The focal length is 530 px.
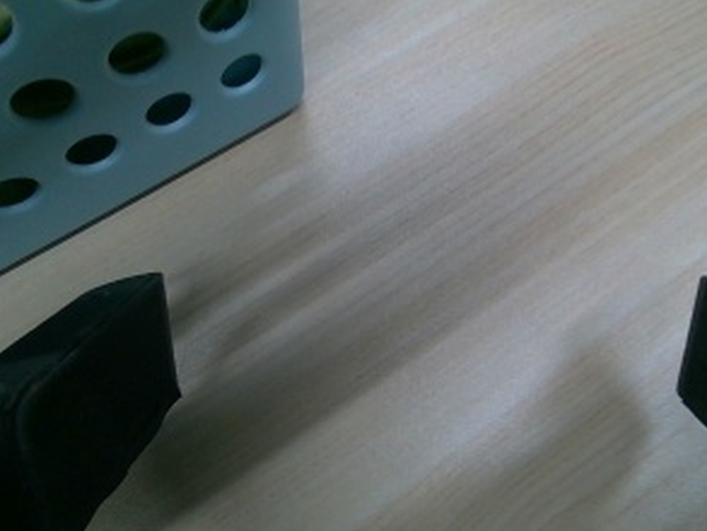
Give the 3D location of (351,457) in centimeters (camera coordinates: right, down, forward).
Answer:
(0.0, 3.7, 10.2)

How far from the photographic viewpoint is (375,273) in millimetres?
113

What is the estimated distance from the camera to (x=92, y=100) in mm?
90

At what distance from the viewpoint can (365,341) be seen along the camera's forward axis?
0.108 m

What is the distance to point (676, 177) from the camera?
0.120 m

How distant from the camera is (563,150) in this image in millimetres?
122

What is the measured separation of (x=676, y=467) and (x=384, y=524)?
0.059 m

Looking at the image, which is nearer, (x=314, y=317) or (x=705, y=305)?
(x=705, y=305)

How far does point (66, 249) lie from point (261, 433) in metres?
0.058

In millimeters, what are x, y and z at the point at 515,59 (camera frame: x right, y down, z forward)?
(41, -52, 130)

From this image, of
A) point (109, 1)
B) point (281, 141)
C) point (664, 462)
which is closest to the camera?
point (109, 1)

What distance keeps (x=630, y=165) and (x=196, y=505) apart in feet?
0.392

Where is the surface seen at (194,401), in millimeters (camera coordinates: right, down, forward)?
(-31, 27, 105)

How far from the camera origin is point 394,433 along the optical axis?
103 millimetres

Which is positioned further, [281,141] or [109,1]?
[281,141]

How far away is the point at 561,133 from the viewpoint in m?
0.124

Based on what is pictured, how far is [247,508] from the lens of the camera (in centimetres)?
9.9

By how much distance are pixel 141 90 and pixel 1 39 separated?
22 mm

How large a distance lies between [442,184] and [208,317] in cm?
5.9

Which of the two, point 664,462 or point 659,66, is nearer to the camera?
point 664,462

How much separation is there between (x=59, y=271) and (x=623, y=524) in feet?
0.409

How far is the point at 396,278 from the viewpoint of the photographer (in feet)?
0.370

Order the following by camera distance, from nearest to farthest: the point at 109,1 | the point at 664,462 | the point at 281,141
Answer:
1. the point at 109,1
2. the point at 664,462
3. the point at 281,141
